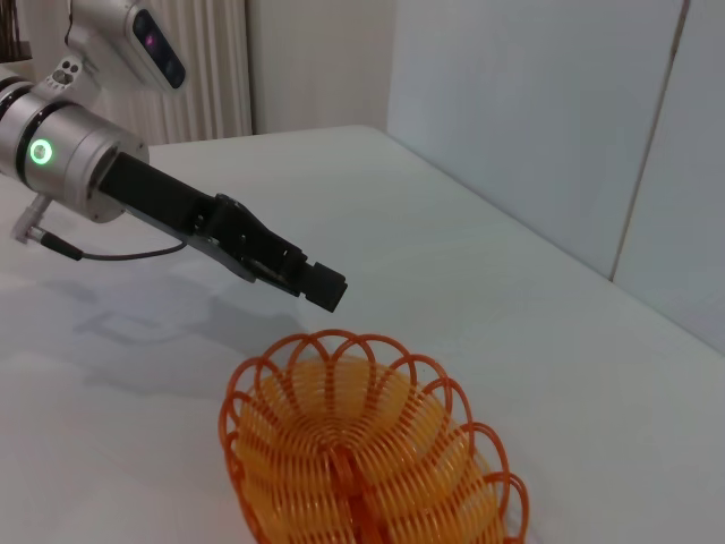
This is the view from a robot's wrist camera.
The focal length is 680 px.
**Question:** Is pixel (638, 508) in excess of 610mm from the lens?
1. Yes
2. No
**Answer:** 2

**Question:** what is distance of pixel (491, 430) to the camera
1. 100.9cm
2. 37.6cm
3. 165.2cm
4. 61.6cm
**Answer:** 2

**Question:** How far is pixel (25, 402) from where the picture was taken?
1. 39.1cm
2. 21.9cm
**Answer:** 1

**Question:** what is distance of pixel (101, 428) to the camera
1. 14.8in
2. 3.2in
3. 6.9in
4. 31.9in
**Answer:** 1

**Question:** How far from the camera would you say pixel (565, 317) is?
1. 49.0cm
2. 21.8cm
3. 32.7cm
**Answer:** 1

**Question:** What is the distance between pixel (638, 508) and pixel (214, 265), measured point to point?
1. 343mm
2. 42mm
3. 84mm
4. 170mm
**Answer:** 1

